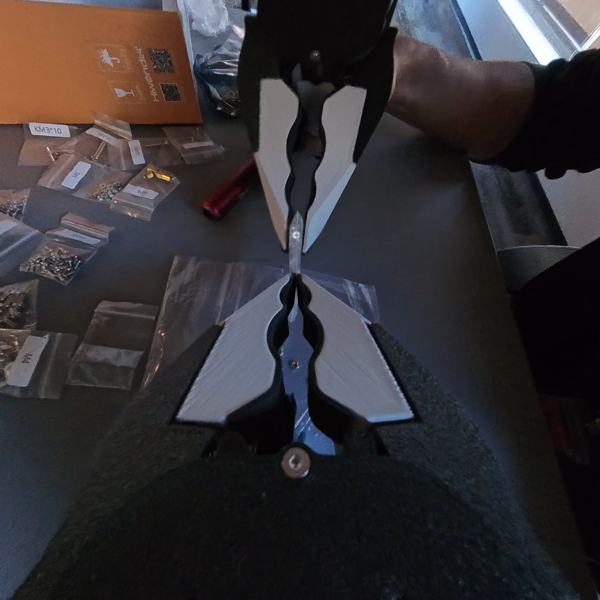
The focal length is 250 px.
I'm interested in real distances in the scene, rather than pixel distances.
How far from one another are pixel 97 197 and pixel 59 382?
0.16 metres

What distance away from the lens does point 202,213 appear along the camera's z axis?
0.23 meters

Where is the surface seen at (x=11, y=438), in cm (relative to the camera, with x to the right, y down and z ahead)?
(-16.6, 7.9, 14.5)

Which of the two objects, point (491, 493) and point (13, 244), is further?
point (13, 244)

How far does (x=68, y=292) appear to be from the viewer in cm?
18.4

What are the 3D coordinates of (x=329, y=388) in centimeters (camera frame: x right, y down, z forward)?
(0.8, 2.5, 7.2)

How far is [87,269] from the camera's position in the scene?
0.633 ft

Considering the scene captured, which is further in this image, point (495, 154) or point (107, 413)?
point (495, 154)

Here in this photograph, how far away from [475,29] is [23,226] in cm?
382.3

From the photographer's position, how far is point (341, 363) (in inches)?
3.11

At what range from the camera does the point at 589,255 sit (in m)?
0.28

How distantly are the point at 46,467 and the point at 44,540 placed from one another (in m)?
0.03

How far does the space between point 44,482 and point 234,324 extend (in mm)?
154

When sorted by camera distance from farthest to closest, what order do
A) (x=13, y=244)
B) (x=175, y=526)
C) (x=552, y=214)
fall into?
1. (x=552, y=214)
2. (x=13, y=244)
3. (x=175, y=526)

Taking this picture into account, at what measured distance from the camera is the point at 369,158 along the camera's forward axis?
300mm

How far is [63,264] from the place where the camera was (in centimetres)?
19.0

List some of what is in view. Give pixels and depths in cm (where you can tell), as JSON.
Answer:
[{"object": "orange box", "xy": [91, 61], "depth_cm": 21.4}, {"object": "red cylinder", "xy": [227, 194], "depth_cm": 23.2}, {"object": "small clear zip bag", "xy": [296, 238]}, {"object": "dark sleeve", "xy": [566, 116], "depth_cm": 26.9}]

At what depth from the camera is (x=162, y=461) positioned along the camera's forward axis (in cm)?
5.5
